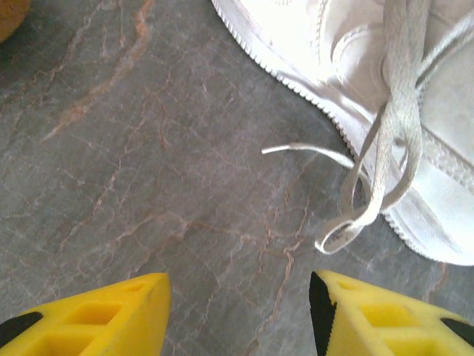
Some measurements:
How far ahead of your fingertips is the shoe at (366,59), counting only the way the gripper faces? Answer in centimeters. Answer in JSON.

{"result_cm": 7.5}

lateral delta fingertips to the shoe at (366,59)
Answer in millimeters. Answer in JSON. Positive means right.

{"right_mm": 59}

